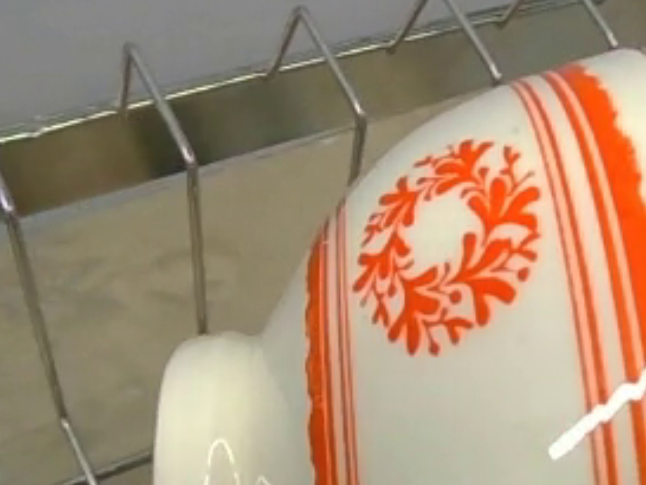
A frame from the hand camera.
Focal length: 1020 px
[request] Tell me the distance from the camera to the spot at pixel (512, 322). Report lengths in centimetres.
[reply] 8.7 cm
[request] How far from the camera would you say the spot at pixel (498, 251) is, in centimetres?
[reply] 9.1 cm
[request] If you measured from the camera, would the spot at pixel (389, 240) or the spot at pixel (74, 370) be closer?
[reply] the spot at pixel (389, 240)
[request] Say how far the spot at pixel (498, 251) is from the spot at pixel (512, 322). Report lengths in centimetres.
[reply] 0.8 cm
